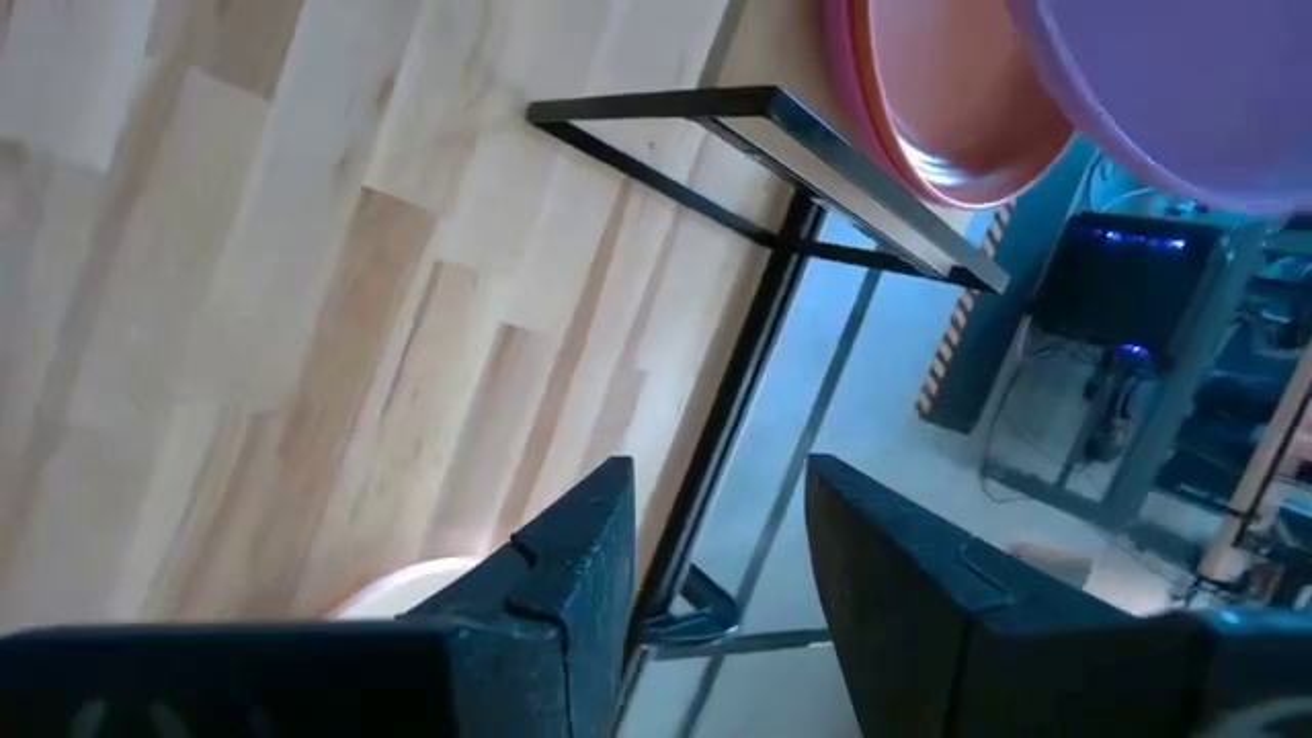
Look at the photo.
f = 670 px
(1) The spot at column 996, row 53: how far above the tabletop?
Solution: Around 155 millimetres.
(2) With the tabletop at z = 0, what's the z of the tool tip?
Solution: Around 277 millimetres.
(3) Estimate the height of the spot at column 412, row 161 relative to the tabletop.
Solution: Around 0 millimetres.
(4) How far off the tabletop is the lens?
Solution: Around 346 millimetres.
